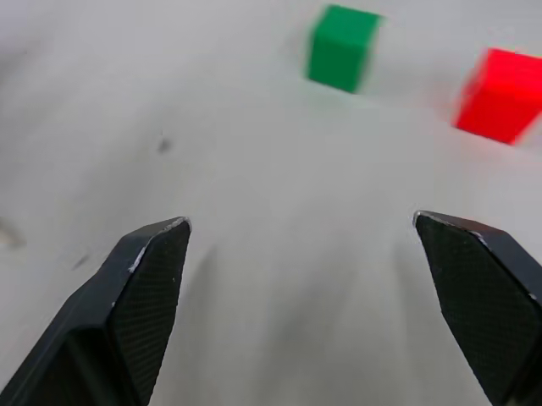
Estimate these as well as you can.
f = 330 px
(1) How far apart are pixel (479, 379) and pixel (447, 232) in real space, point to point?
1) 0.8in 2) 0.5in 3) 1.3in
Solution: 3) 1.3in
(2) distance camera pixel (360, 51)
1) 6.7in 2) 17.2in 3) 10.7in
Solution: 1) 6.7in
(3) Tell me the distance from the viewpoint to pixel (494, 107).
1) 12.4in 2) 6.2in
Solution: 2) 6.2in
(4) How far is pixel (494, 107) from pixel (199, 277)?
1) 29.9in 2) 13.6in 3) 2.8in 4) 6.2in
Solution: 4) 6.2in
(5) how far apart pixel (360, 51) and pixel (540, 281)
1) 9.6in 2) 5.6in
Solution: 2) 5.6in
